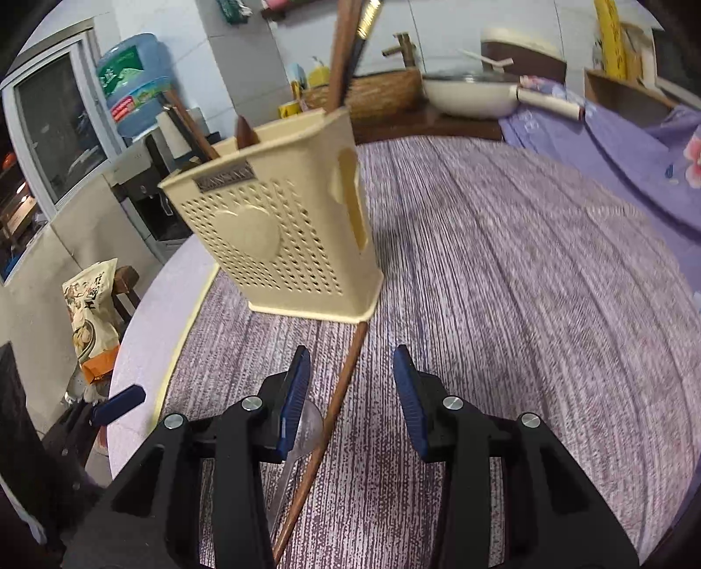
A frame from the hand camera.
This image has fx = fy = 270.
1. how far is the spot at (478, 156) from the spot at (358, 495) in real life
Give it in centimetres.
Around 48.5 cm, point to point.
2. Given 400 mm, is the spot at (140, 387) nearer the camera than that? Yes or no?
Yes
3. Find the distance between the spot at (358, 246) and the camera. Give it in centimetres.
Somewhere near 18.7 cm.
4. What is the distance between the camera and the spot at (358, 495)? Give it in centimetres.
Looks like 12.8 cm.
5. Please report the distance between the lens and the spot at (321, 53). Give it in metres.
That's 0.815 m.
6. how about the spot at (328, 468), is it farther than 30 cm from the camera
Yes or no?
No
